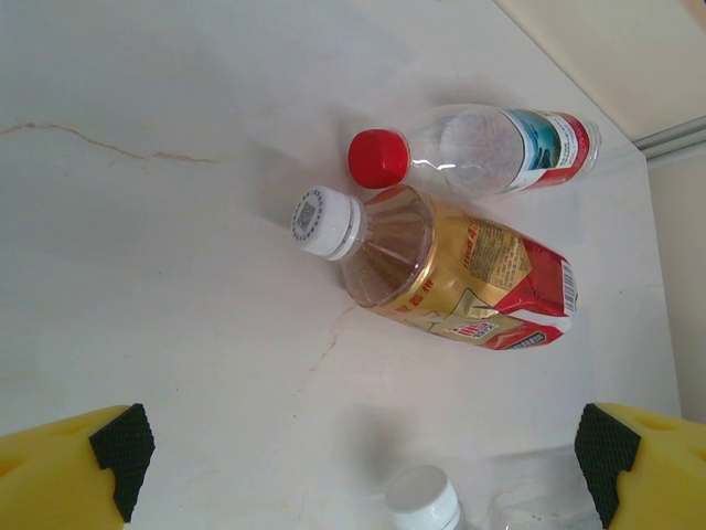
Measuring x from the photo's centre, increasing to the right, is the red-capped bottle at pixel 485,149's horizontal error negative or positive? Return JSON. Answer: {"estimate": "positive"}
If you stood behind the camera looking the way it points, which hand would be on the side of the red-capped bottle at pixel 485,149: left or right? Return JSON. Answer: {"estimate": "right"}
